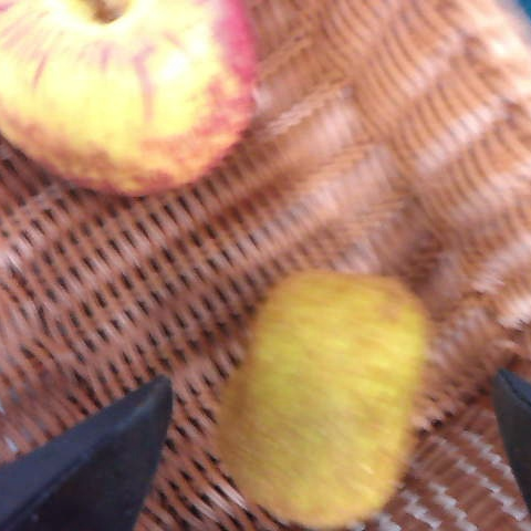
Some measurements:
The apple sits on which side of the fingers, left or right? left
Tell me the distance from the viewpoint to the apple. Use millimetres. Looks like 112 millimetres.
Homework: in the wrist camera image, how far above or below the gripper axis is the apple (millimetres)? Roughly 67 millimetres up.
